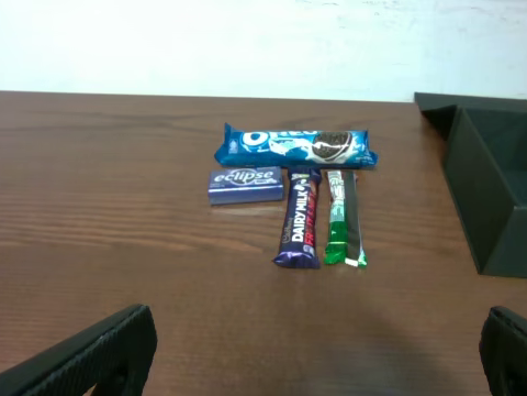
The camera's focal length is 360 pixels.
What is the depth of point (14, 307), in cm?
27.8
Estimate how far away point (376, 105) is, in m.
0.603
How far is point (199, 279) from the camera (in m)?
0.305
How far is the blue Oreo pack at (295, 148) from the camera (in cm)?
42.2
